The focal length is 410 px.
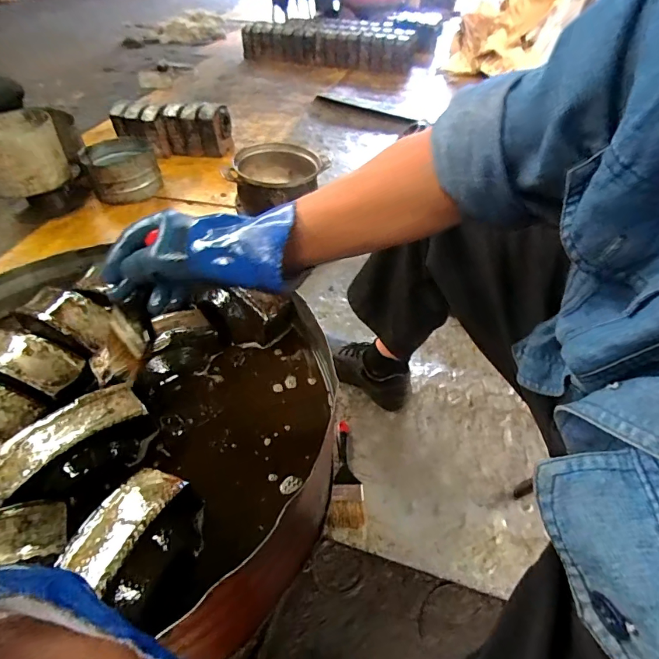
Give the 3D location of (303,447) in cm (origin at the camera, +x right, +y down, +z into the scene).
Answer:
(-3.2, 14.3, 50.0)

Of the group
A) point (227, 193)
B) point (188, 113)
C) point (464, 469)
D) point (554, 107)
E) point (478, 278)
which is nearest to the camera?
point (554, 107)

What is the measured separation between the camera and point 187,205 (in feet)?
5.331

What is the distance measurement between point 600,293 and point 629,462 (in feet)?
0.510

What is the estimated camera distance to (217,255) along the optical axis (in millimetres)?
391

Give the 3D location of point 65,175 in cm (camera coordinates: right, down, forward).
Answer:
(-97.9, -56.9, 152.5)

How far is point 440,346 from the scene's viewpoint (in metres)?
1.097

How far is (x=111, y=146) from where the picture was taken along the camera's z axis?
166.8cm

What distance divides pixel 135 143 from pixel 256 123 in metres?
0.821

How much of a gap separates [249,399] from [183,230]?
244 mm

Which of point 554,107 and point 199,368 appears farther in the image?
point 199,368

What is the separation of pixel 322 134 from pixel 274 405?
186.1 centimetres

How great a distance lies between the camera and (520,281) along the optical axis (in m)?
0.509

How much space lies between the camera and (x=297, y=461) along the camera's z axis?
49.0cm

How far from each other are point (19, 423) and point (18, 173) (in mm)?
1339

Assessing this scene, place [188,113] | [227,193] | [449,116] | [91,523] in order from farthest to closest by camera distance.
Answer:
[188,113]
[227,193]
[91,523]
[449,116]

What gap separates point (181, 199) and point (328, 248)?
58.04 inches

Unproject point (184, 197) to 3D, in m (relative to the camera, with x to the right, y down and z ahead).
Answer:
(-0.589, -0.535, 1.675)

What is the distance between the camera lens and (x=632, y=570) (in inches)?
6.16

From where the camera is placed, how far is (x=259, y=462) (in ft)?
1.606

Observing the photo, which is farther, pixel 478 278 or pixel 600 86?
pixel 478 278

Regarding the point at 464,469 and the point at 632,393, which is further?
the point at 464,469

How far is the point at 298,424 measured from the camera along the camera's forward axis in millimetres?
523
